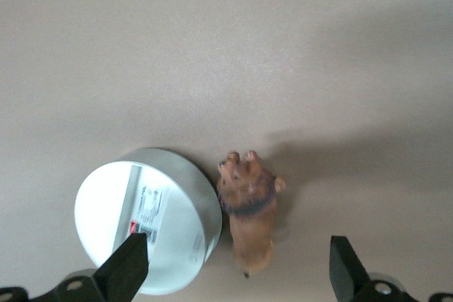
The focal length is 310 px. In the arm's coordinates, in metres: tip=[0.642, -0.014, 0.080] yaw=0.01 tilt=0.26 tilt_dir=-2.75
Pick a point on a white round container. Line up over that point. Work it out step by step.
White round container: at (152, 192)
Spot straight below the gripper: (252, 228)
Error right in the picture ≈ -0.089 m
Error up in the picture ≈ 0.006 m
Picture right, in the arm's axes = (cos(yaw), sin(yaw)) = (cos(0.01), sin(0.01)) = (1.000, 0.010)
Picture up, in the arm's axes = (-sin(yaw), cos(yaw)) = (-0.010, 1.000)
Move = error right × picture right + error up × picture up = -0.089 × (1.000, 0.010) + 0.006 × (-0.010, 1.000) = (-0.089, 0.005) m
New position = tip + move = (0.642, -0.014) + (-0.089, 0.005) = (0.553, -0.009) m
Distance to move = √((-0.089)² + 0.005²) = 0.089 m
Lined up before moving (within 0.02 m)? 0.089 ≥ 0.02, so no
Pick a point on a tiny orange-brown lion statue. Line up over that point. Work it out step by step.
Tiny orange-brown lion statue: at (248, 188)
Spot straight below the gripper: (252, 228)
Error right in the picture ≈ 0.000 m
Error up in the picture ≈ 0.029 m
Picture right, in the arm's axes = (cos(yaw), sin(yaw)) = (cos(0.01), sin(0.01)) = (1.000, 0.010)
Picture up, in the arm's axes = (-sin(yaw), cos(yaw)) = (-0.010, 1.000)
Move = error right × picture right + error up × picture up = 0.000 × (1.000, 0.010) + 0.029 × (-0.010, 1.000) = (0.000, 0.029) m
New position = tip + move = (0.642, -0.014) + (0.000, 0.029) = (0.642, 0.015) m
Distance to move = √(0.000² + 0.029²) = 0.029 m
Lined up before moving (within 0.02 m)? 0.029 ≥ 0.02, so no
